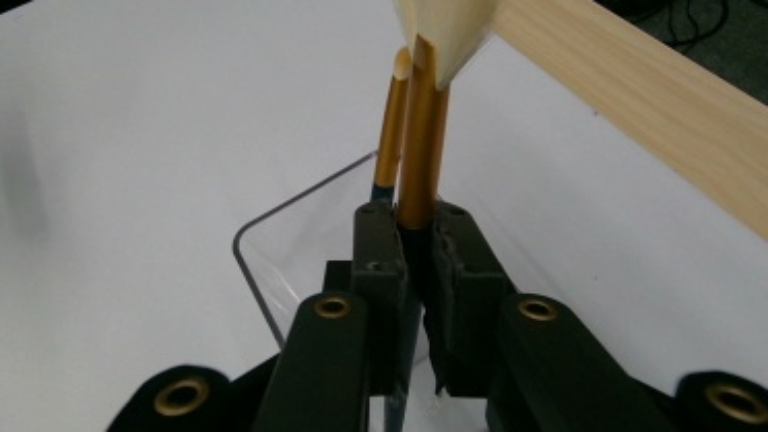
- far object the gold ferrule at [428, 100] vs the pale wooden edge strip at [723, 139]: pale wooden edge strip
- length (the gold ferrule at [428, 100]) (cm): 3.6
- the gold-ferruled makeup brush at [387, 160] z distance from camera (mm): 126
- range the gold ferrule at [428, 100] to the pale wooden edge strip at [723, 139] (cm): 28.3
